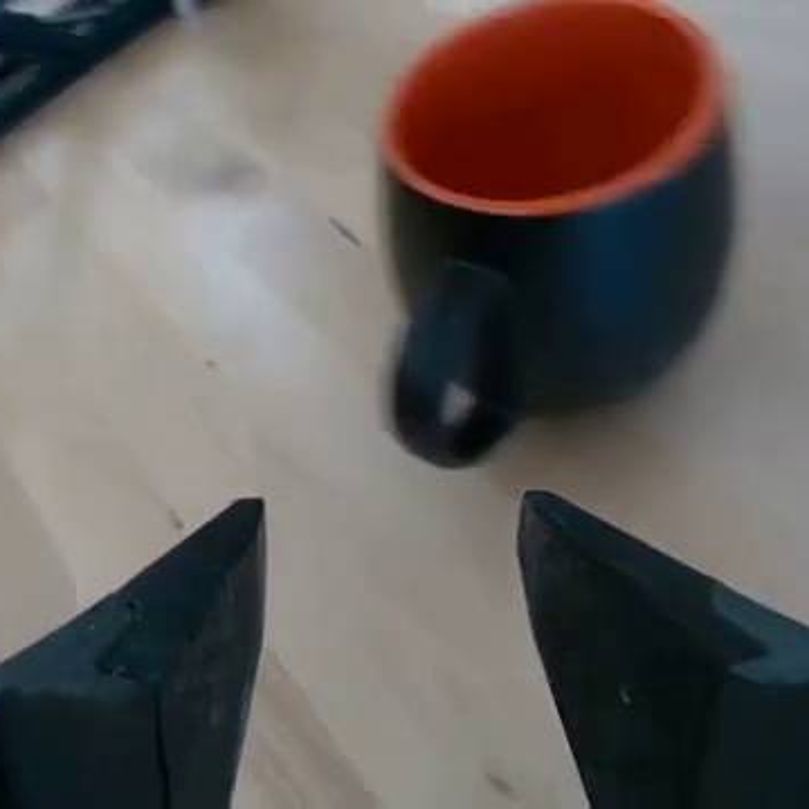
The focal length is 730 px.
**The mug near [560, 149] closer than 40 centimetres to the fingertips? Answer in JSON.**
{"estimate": true}

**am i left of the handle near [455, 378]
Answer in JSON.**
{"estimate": true}

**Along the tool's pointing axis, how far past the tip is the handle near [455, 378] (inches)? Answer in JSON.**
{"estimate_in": 3.1}

